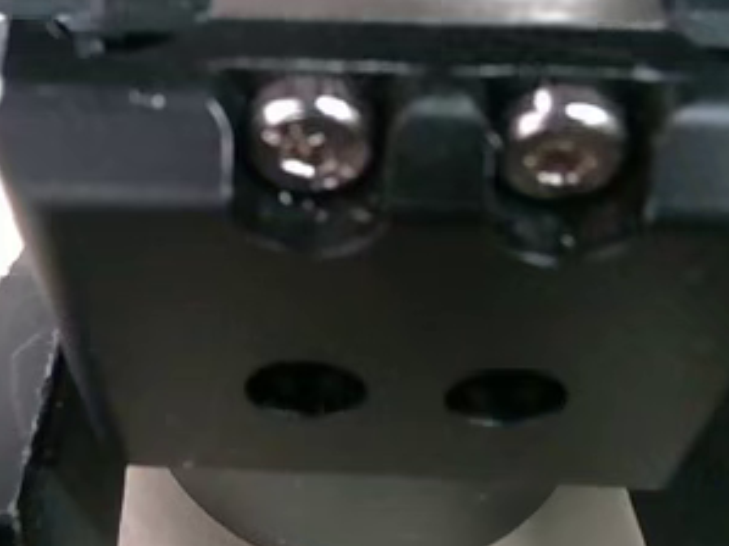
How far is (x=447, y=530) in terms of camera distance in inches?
3.39

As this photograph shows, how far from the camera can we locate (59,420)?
64 mm

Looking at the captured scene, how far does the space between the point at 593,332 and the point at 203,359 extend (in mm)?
21

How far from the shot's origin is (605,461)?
59 mm

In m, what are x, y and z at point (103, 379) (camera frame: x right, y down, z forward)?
(-0.014, 0.006, 0.053)

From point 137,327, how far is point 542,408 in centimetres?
2.3

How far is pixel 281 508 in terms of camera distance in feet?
0.26

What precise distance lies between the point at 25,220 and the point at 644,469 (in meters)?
0.04

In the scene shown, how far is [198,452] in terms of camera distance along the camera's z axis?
59 mm

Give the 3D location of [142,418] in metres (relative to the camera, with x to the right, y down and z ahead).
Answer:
(-0.013, 0.008, 0.056)

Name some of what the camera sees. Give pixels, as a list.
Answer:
- two-screw carriage block (384, 203)

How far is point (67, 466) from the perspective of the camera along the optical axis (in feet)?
0.21

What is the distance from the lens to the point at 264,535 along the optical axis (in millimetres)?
90

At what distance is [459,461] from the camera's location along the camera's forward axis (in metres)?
0.06
